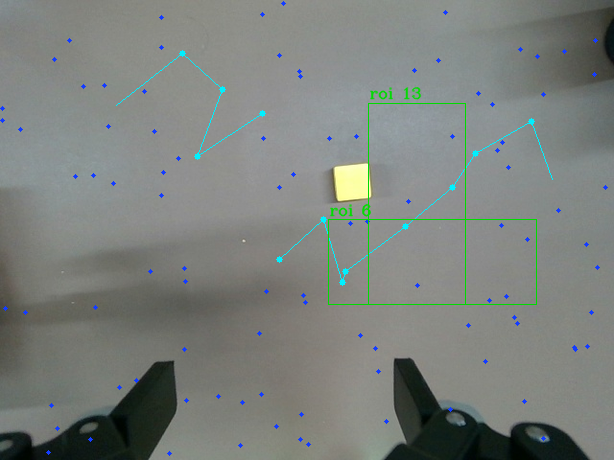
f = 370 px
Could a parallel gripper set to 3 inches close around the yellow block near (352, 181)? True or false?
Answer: true
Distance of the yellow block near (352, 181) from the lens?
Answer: Around 20.8 inches.
